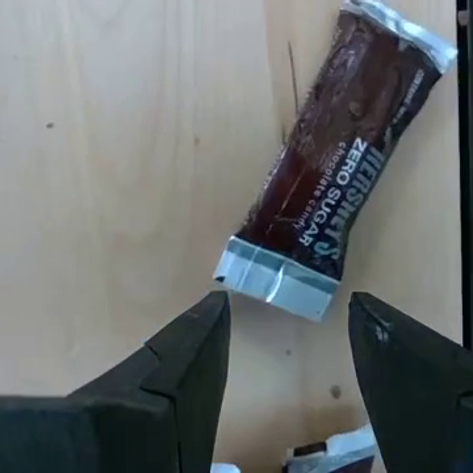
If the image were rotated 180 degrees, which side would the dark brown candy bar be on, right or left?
left
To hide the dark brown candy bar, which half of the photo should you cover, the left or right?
right
